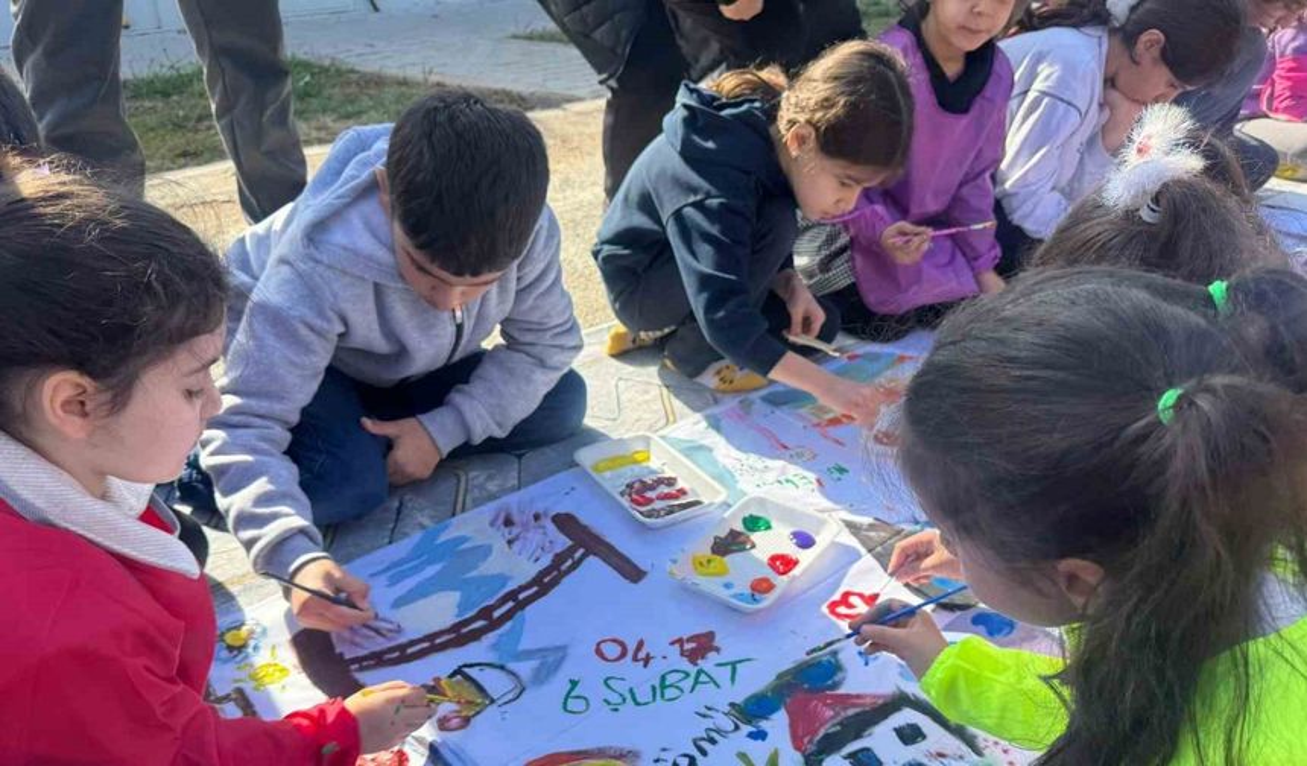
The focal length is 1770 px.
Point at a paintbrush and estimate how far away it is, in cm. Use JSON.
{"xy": [889, 619], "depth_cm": 180.9}
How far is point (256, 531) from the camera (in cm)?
188.7
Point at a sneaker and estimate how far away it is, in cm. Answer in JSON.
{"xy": [728, 379], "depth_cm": 245.7}
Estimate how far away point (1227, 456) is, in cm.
136.6
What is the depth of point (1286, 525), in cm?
140.6
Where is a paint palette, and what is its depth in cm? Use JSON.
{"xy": [754, 552], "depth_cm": 203.3}
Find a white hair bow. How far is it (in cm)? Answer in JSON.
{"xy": [1152, 160], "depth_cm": 187.2}
